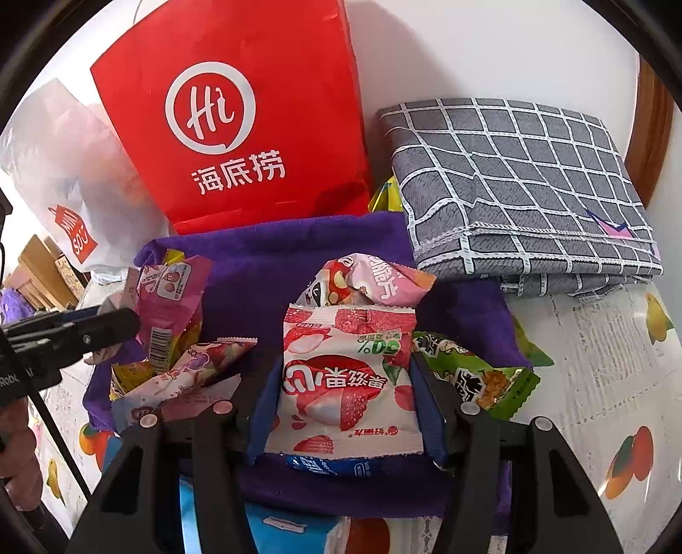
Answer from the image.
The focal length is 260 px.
1. The spot at column 336, row 293 further away than the spot at column 333, row 250? Return a boolean.
False
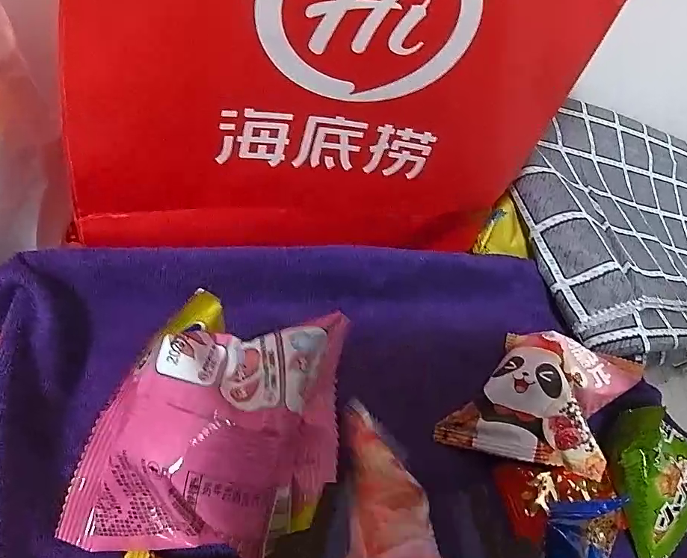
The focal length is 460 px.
2. The spot at column 137, row 168 further away than the spot at column 25, row 348? Return a boolean.
True
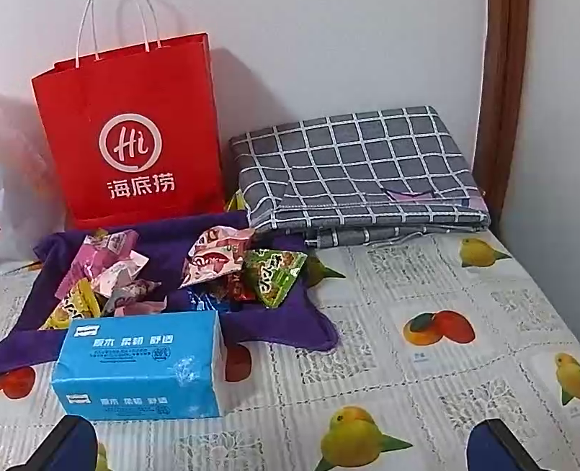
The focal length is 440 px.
3. The spot at column 287, row 299 further away than the spot at column 499, row 94? Return a boolean.
False
